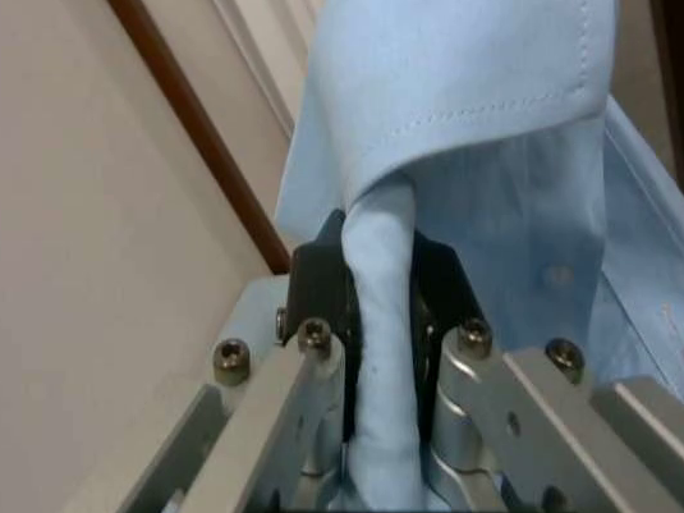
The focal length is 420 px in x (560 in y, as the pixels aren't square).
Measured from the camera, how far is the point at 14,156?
52.9 cm

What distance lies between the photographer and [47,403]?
0.499 m

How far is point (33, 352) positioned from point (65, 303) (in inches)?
2.50

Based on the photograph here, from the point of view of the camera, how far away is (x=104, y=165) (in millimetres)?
646

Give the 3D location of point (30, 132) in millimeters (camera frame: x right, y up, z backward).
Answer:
(-438, 130, -554)

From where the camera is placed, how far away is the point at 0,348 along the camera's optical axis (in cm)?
46.8

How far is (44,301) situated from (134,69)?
1.250ft

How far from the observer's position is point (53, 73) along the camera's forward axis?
60.7 centimetres

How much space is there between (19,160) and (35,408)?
0.813 feet

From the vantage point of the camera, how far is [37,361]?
500mm

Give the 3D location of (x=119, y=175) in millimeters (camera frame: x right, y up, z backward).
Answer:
(-370, 100, -668)

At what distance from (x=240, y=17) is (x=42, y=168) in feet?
2.035

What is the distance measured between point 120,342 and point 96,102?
0.993ft

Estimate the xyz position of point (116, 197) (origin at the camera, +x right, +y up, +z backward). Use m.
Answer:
(-0.366, 0.071, -0.653)

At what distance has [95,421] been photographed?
54.4cm

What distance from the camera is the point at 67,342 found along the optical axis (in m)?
0.537

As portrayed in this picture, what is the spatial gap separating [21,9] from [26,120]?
0.479 feet

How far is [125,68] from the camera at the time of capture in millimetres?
732
